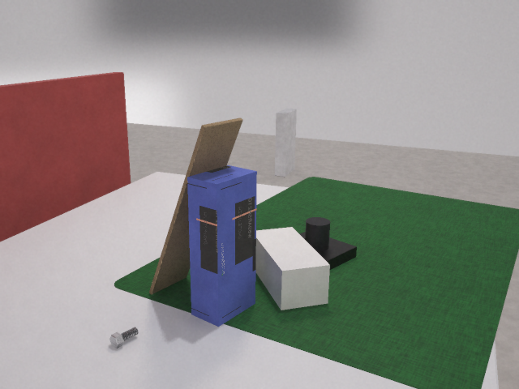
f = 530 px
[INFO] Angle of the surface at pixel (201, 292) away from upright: 0 deg
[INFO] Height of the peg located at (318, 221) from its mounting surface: 4 centimeters
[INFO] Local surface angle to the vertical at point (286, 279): 0 deg
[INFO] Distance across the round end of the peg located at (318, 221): 3 centimeters
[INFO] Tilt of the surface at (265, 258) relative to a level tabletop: 89 deg
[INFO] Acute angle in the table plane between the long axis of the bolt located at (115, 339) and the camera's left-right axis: 50 deg
